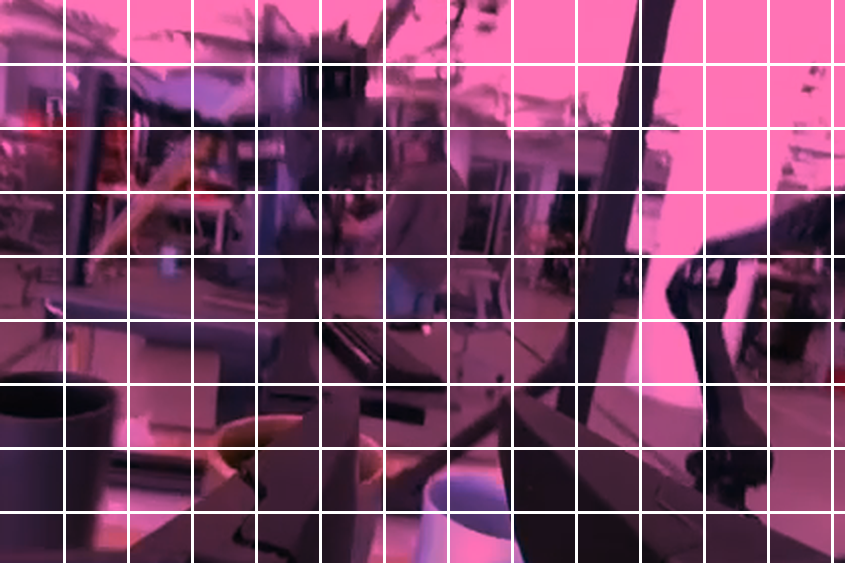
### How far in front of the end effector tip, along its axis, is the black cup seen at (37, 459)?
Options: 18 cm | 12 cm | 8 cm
18 cm

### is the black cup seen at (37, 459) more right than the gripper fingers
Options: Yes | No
No

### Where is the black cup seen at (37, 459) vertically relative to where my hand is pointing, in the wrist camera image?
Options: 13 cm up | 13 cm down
13 cm down

